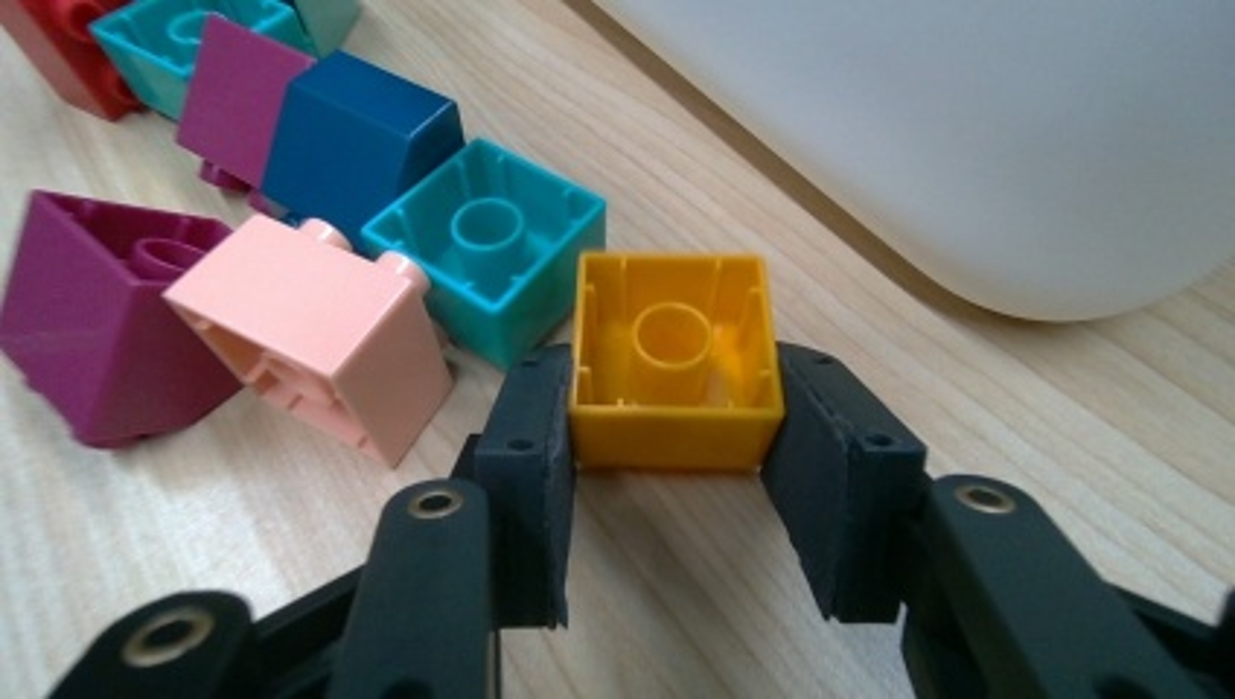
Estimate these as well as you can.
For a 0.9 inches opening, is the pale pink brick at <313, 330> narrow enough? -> No.
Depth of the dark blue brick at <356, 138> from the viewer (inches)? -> Roughly 4.6 inches.
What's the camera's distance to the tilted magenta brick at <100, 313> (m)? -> Its depth is about 0.098 metres.
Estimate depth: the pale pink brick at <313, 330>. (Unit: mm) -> Roughly 90 millimetres from the viewpoint.
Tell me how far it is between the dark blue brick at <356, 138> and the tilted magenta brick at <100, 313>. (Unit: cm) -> Close to 5.0 centimetres.
